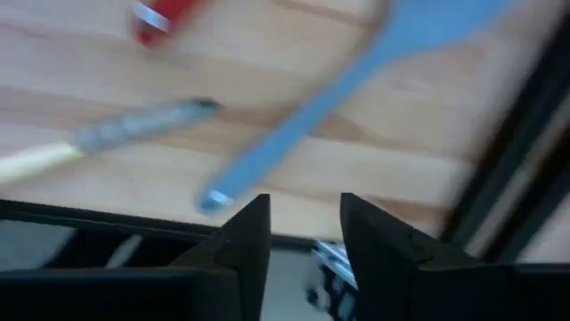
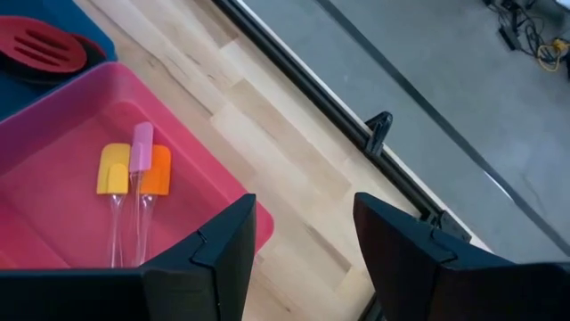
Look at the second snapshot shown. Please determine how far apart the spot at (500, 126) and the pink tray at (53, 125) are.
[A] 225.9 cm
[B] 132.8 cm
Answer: A
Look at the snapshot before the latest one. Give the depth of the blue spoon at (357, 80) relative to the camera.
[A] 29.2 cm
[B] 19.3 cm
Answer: B
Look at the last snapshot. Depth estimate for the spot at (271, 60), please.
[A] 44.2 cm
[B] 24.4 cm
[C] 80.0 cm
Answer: A
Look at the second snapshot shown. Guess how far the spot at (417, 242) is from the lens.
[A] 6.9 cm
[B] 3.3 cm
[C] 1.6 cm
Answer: A
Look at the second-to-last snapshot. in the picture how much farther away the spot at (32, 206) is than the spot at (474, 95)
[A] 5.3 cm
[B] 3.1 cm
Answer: B
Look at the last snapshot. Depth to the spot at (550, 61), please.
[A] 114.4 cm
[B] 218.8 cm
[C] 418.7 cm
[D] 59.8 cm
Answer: B
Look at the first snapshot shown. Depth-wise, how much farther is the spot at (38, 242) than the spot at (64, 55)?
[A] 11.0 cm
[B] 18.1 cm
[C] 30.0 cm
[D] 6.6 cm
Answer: D
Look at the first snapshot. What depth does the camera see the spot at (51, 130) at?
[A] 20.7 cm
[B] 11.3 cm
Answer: A
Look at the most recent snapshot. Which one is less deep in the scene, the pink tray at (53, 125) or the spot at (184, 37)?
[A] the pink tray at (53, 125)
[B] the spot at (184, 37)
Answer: A
